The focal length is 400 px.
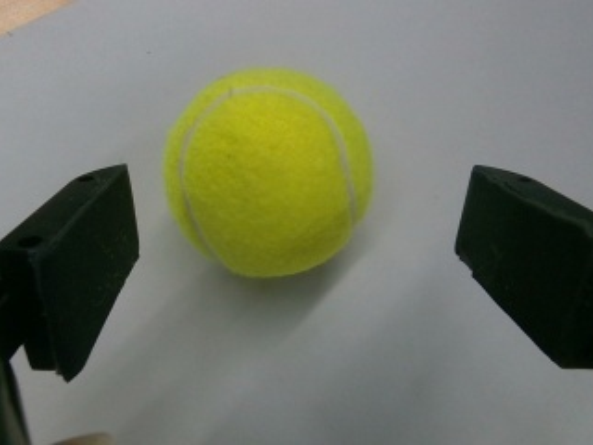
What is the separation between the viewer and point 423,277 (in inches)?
6.38

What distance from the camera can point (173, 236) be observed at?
15.5cm

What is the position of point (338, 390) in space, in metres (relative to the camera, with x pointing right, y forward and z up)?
(0.014, 0.141, -0.058)

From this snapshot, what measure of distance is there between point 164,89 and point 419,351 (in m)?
0.155

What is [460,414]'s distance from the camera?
144 mm

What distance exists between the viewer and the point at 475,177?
9.6 centimetres

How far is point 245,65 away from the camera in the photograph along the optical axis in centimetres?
19.4

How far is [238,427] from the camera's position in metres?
0.132

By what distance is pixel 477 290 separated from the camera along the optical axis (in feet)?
0.535

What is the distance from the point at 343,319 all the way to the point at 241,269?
4.9 centimetres

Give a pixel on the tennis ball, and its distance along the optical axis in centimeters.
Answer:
(267, 171), 10.2 centimeters

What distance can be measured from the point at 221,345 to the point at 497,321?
106mm

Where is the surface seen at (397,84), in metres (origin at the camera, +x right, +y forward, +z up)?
(0.049, 0.201, 0.068)

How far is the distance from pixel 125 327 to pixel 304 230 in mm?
78

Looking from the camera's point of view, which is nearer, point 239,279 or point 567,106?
point 239,279

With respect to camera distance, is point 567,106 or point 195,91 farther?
point 567,106

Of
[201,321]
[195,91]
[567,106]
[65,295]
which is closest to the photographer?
[65,295]

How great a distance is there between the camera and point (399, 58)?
8.19 inches
